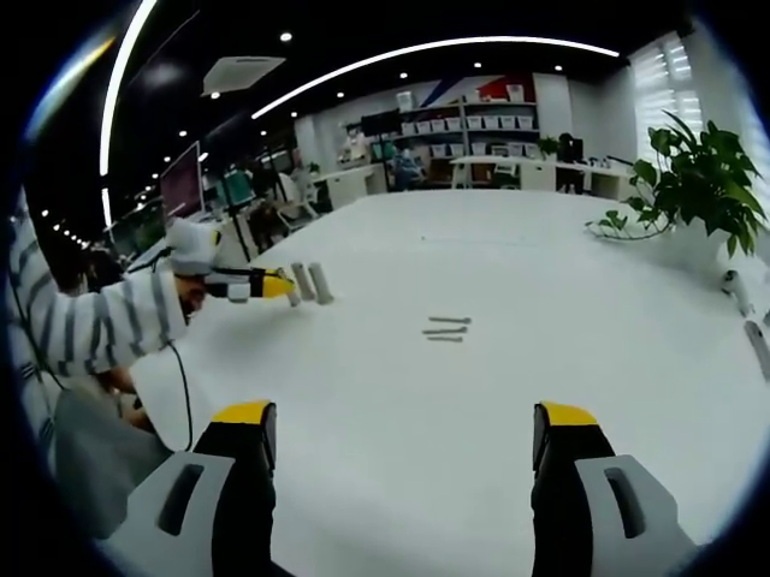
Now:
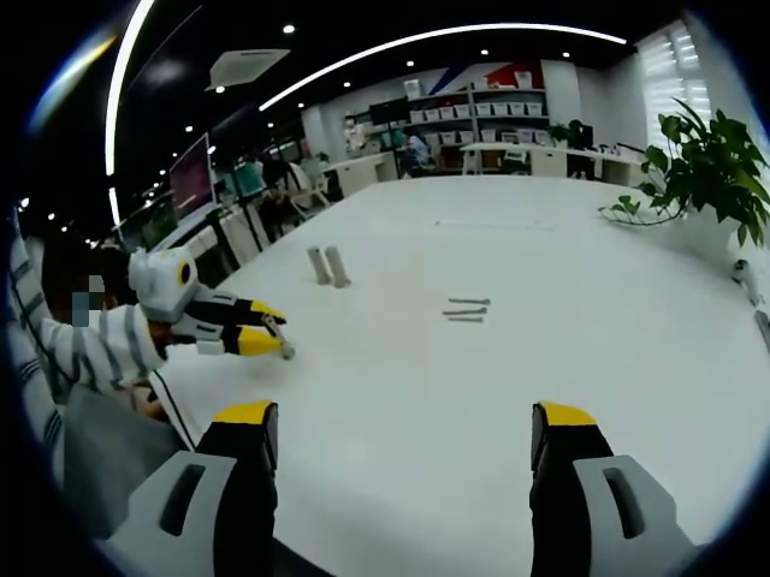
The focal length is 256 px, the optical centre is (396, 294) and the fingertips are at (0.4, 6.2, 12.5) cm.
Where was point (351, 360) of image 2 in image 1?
[333, 379]
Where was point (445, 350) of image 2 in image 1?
[424, 369]
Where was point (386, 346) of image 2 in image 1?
[367, 366]
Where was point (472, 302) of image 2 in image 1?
[452, 321]
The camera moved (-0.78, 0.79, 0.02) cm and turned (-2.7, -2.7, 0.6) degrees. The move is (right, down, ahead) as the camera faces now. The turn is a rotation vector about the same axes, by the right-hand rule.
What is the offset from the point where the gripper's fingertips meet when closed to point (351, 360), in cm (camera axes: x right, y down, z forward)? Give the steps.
Same point in image 1: (333, 379)
Lens distortion: small
Corrected for the turn = (333, 379) rotated by (2.7, 2.7, -0.6) degrees = (347, 366)
Shift in y = 366 − 360 = 6 px, too small to triangulate
Estimated depth ≈ 26.6 cm
Right of the camera ≈ -4.8 cm
Down from the camera ≈ 7.1 cm
Offset = (right, down, depth) − fingertips = (-4.8, 7.1, 26.6) − (0.4, 6.2, 12.5) = (-5.2, 0.9, 14.1) cm
Would the fingertips close on that exact spot? no
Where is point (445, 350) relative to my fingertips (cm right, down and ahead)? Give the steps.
Same point in image 1: (424, 369)
Lens distortion: small
Corrected for the turn = (424, 369) rotated by (2.7, 2.7, -0.6) degrees = (437, 356)
Shift in x = 437 − 445 = -8 px, too small to triangulate
Estimated depth ≈ 25.3 cm
Right of the camera ≈ 4.9 cm
Down from the camera ≈ 5.7 cm
Offset = (right, down, depth) − fingertips = (4.9, 5.7, 25.3) − (0.4, 6.2, 12.5) = (4.5, -0.5, 12.8) cm
Would the fingertips close on that exact spot? no
